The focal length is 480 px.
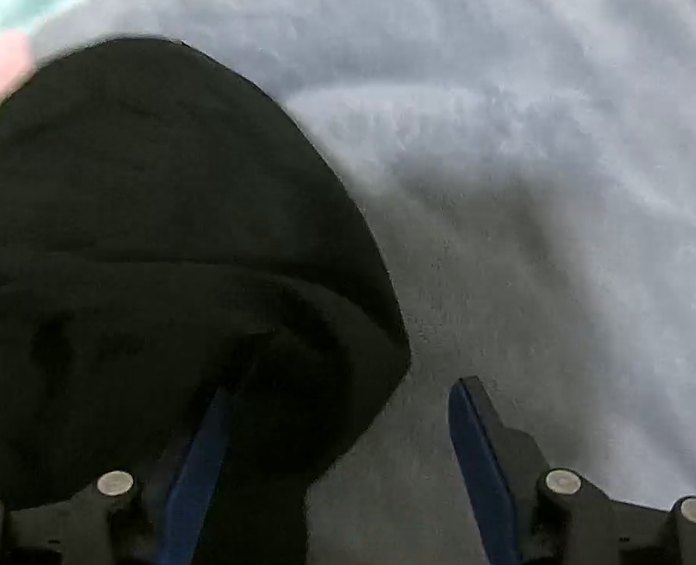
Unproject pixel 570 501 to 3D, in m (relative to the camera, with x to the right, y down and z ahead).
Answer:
(0.040, 0.040, 0.073)

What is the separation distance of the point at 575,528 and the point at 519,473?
0.77 inches

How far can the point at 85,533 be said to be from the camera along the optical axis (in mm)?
63

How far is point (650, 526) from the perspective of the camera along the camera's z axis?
0.067 meters

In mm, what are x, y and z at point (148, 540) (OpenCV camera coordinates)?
(-35, 46, 70)

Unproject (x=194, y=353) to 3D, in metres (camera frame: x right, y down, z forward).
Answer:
(-0.050, 0.023, 0.149)

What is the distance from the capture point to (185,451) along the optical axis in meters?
0.094

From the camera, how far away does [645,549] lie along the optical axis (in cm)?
6.3

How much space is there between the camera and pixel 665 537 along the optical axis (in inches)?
2.51

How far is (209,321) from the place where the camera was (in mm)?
148

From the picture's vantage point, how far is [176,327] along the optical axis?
0.488ft

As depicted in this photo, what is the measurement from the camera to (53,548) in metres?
0.061

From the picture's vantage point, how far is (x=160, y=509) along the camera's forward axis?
0.076m
